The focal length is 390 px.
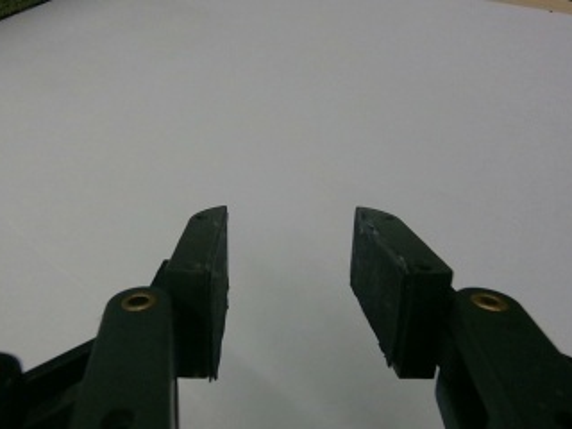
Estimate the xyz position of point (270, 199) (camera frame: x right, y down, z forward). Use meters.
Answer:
(-0.008, -0.008, 0.208)

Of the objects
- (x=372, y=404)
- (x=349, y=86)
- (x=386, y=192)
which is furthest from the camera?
(x=349, y=86)

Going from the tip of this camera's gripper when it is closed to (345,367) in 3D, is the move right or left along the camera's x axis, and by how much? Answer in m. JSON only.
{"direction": "right", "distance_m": 0.022}

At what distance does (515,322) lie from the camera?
67 mm

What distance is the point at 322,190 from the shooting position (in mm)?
211

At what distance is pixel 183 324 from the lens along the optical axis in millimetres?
73

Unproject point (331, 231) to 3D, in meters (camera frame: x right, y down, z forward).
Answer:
(0.022, 0.008, 0.194)

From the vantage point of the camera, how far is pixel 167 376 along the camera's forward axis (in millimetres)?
54

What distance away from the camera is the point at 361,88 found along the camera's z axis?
27.0 cm

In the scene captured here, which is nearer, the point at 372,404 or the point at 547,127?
the point at 372,404

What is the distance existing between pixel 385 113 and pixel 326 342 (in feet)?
0.510

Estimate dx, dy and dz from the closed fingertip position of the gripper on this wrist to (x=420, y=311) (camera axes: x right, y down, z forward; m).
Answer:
(0.024, 0.012, -0.039)

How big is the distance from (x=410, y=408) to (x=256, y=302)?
0.233 feet

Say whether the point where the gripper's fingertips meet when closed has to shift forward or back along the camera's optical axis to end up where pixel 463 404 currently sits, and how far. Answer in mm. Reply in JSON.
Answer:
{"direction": "back", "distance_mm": 47}

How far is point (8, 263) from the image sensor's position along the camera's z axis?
0.185 m

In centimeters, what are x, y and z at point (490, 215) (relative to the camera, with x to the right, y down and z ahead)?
(10.0, 0.0, 19.8)

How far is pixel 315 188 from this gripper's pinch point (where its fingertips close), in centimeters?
10.3

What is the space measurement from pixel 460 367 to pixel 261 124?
0.670 feet

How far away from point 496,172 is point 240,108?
0.518 ft

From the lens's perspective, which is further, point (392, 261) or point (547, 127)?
point (547, 127)

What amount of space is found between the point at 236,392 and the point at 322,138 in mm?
152

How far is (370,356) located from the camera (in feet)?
0.508

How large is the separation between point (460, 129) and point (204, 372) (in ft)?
0.719

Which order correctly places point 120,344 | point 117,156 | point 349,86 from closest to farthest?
point 120,344 → point 117,156 → point 349,86

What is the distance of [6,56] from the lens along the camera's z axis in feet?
1.051

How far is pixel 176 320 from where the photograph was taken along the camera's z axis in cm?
7.3

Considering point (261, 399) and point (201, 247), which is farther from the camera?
point (261, 399)
